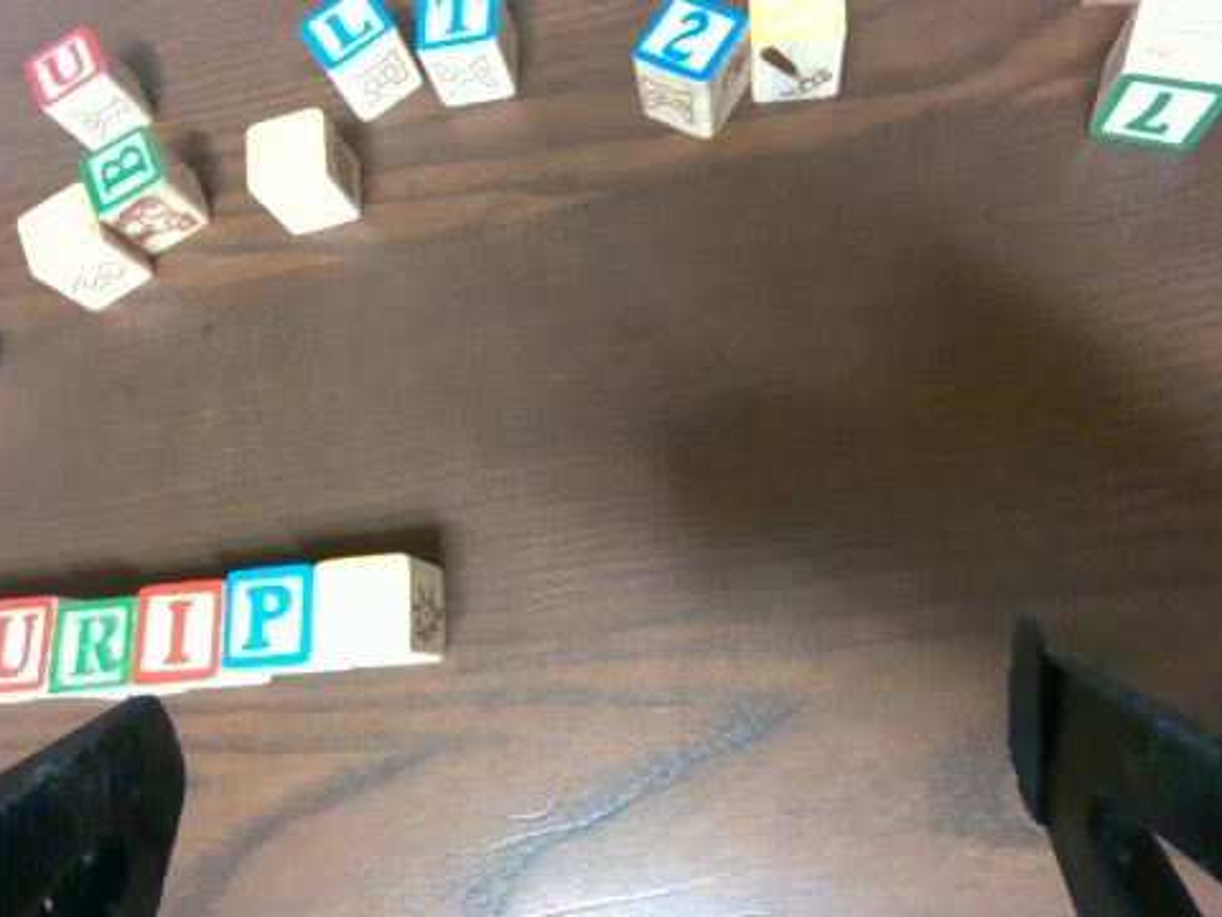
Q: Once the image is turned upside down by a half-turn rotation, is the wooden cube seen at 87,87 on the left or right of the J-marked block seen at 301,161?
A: Right
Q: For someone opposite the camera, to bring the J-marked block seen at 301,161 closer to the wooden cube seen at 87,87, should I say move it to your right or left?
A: Right
